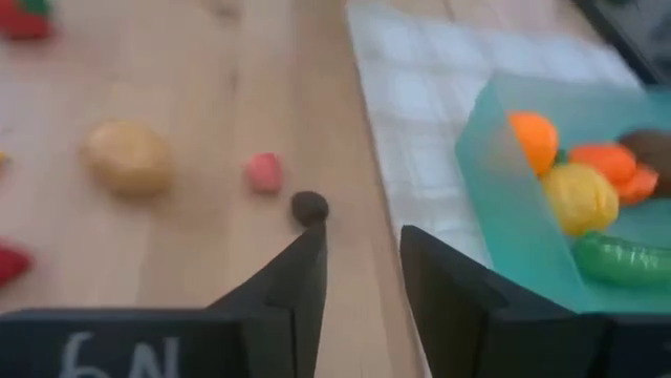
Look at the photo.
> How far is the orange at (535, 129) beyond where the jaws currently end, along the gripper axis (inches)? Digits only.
5.9
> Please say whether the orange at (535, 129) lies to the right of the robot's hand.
yes
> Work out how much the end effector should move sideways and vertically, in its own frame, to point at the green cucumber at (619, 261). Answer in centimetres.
18.6 right and 7.5 down
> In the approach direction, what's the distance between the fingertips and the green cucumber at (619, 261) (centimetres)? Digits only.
10.4
